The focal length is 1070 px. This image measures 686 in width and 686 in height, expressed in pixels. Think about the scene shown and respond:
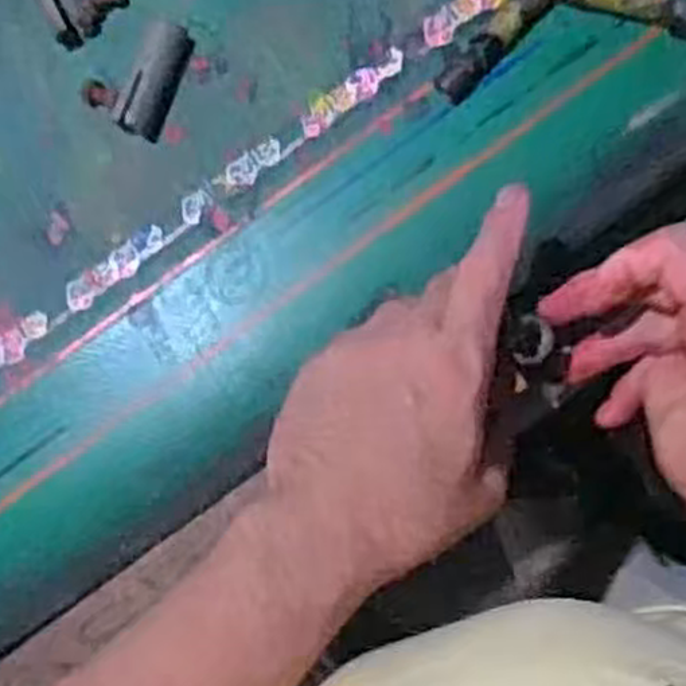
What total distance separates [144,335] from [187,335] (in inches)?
0.92

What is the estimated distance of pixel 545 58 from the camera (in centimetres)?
55.4

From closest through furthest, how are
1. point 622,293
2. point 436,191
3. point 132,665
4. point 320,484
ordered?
1. point 132,665
2. point 320,484
3. point 622,293
4. point 436,191

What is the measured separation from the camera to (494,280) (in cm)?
45.6

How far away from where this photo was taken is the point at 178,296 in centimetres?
56.6

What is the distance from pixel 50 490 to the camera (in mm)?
576

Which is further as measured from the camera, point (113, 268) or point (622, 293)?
point (113, 268)

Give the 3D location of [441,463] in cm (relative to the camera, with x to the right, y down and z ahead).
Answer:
(4.0, 5.0, 43.8)

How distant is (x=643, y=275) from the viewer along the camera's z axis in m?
0.460

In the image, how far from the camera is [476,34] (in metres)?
0.560

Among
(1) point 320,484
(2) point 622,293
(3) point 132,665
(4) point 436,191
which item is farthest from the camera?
(4) point 436,191

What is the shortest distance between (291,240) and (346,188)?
0.039 metres

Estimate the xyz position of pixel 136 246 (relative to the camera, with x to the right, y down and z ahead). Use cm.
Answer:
(-11.0, -5.1, 56.9)

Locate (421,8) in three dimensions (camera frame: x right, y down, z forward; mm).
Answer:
(40, -171, 567)

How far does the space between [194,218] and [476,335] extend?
0.630 feet

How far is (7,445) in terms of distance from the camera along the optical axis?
57.2 centimetres

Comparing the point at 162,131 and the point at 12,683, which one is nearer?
the point at 12,683

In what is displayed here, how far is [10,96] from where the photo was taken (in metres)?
0.579

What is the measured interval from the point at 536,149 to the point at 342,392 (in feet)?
0.586

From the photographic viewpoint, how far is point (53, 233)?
1.875 ft

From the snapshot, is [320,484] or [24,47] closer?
[320,484]

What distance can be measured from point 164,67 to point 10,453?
0.727 ft

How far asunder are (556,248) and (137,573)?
0.268 metres
